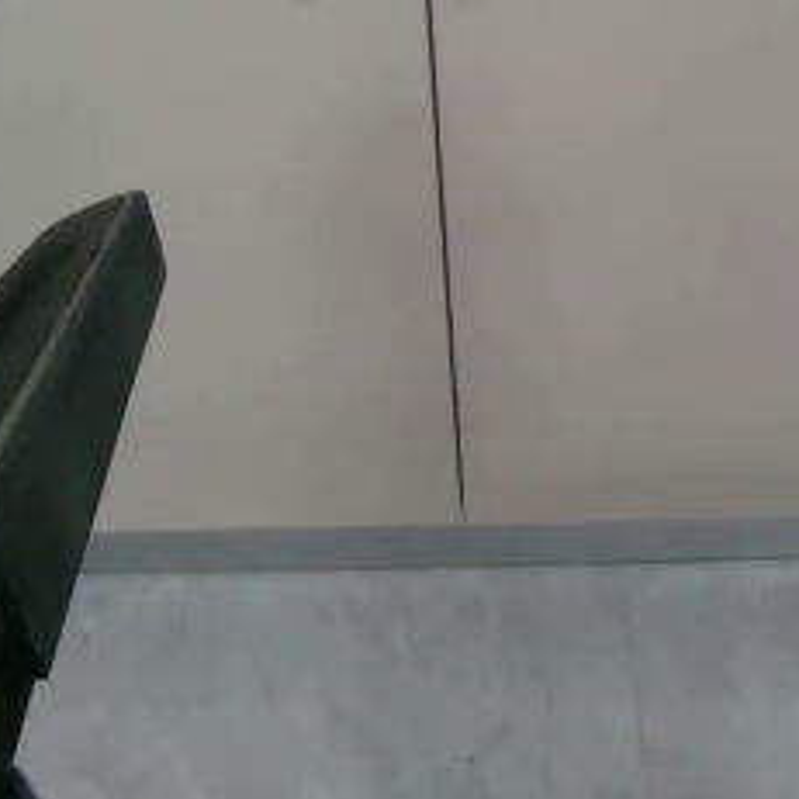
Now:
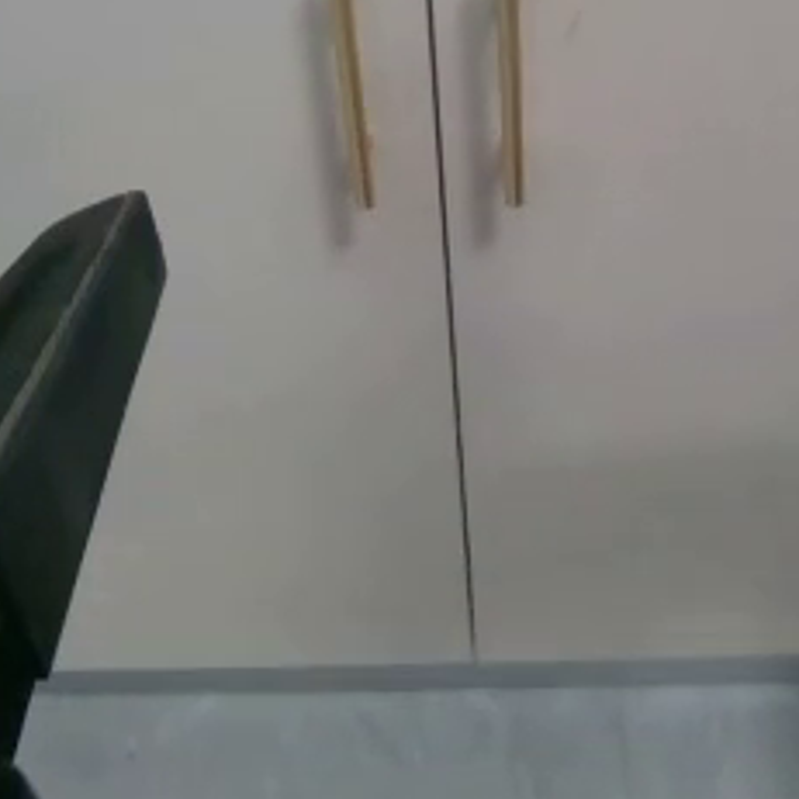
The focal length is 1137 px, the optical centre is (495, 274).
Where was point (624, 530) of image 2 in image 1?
[629, 360]
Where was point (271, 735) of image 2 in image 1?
[239, 616]
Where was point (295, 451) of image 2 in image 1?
[259, 254]
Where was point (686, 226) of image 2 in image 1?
out of view
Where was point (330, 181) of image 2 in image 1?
out of view
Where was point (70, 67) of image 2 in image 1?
out of view
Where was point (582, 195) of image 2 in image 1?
out of view
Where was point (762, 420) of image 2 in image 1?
[786, 217]
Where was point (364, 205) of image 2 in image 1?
out of view
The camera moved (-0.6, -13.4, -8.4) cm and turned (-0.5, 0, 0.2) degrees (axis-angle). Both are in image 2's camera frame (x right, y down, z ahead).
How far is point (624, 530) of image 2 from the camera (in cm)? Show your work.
In image 1: (629, 360)
Lens distortion: small
Corrected for the turn = (629, 360) rotated by (0.5, 0, -0.2) degrees = (629, 350)
Shift in y = 350 − 530 = -180 px
Pixels from centre = 350 − 274 = 76 px
Depth = (focal length × move down − pixels from centre × move ahead) ÷ shift = (1137 × (-13.4) − 76 × (-8.4)) ÷ (-180) = (-15235.8 − (-638.4)) ÷ (-180) = -14597.4 ÷ (-180) = 81.1 cm
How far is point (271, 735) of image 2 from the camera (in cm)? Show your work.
In image 1: (239, 616)
Lens distortion: small
Corrected for the turn = (239, 616) rotated by (0.5, 0, -0.2) degrees = (241, 606)
Shift in y = 606 − 735 = -129 px
Pixels from centre = 606 − 274 = 332 px
Depth = (focal length × move down − pixels from centre × move ahead) ÷ shift = (1137 × (-13.4) − 332 × (-8.4)) ÷ (-129) = (-15235.8 − (-2788.8)) ÷ (-129) = -12447 ÷ (-129) = 96.5 cm
